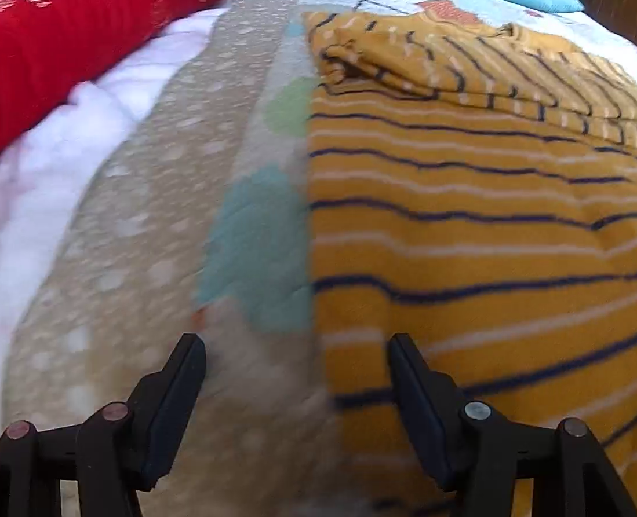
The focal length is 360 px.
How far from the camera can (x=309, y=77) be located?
267mm

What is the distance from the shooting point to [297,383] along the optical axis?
0.402ft

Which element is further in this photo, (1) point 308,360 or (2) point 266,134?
(2) point 266,134

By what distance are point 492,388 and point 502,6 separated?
0.649 m

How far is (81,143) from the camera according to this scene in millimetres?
240

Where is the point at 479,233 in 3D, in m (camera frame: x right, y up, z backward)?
(0.076, 0.011, -0.156)

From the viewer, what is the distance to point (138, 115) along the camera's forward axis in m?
0.251

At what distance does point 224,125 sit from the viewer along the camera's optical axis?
22.5cm

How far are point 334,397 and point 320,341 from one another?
0.022m

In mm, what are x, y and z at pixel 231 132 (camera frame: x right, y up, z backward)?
(-56, 82, -218)

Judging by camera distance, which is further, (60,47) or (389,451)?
(60,47)

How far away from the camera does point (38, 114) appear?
249 millimetres

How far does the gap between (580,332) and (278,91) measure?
0.252 meters

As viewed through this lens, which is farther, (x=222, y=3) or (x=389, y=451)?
(x=222, y=3)

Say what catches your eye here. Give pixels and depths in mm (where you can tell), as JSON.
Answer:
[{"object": "red quilted blanket", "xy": [8, 51]}, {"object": "pink sheet", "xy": [26, 184], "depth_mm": 210}]

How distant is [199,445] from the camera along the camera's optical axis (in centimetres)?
11.3

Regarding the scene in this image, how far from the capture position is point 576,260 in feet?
0.475

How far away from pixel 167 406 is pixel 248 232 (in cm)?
9.7
